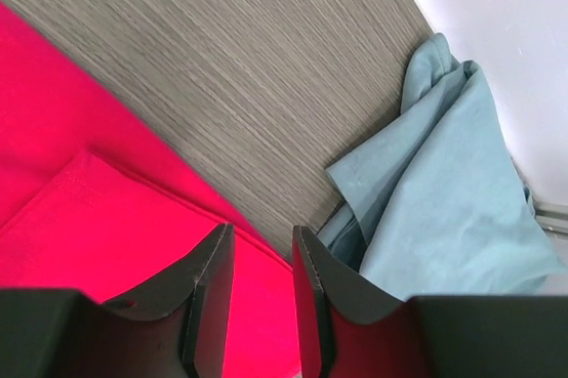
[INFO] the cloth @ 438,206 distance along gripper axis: 0.100 m
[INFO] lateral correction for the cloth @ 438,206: right 0.131 m
